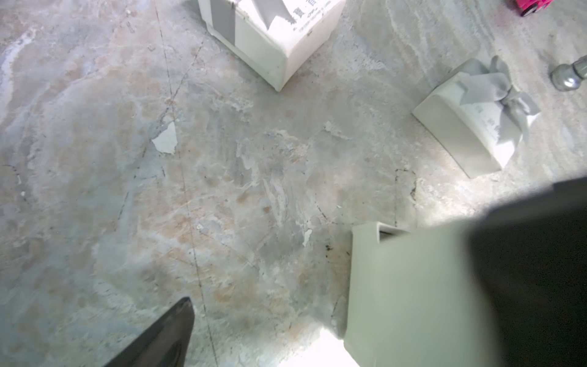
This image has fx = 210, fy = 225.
The forward distance from the fingertips along the tool axis to the white lift-off lid box seen at (x=274, y=43) is 9.0 cm.
The lateral shift required before the jaws line up with the white lift-off lid box seen at (x=274, y=43) is 1.0 cm left.
